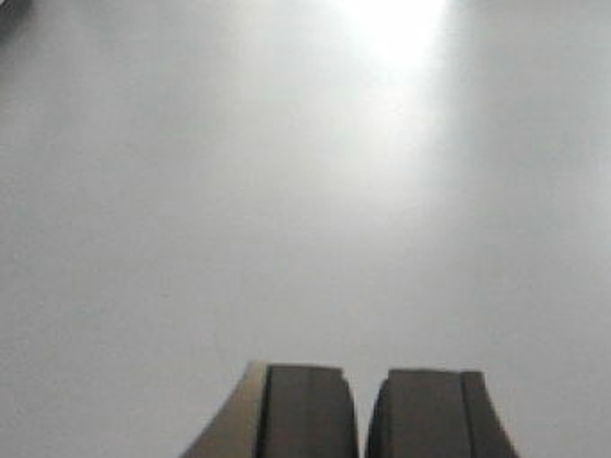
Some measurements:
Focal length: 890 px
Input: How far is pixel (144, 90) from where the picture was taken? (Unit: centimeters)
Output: 243.6 centimeters.
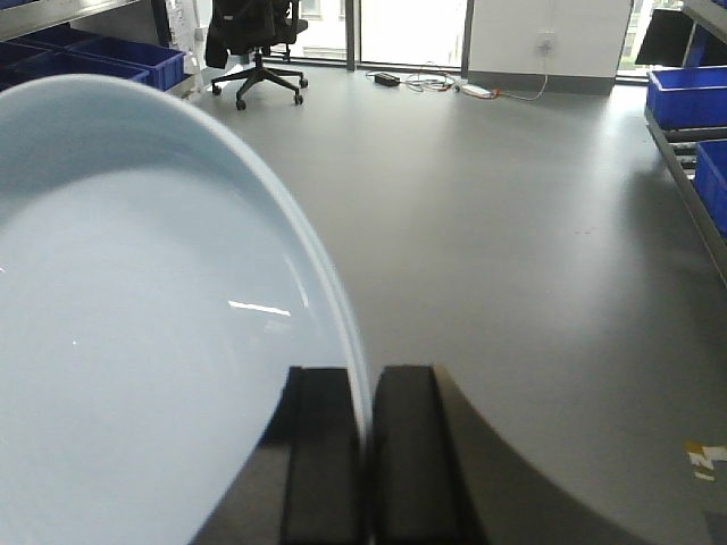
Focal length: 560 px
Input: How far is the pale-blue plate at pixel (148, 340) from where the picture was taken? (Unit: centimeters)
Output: 16.8 centimeters.
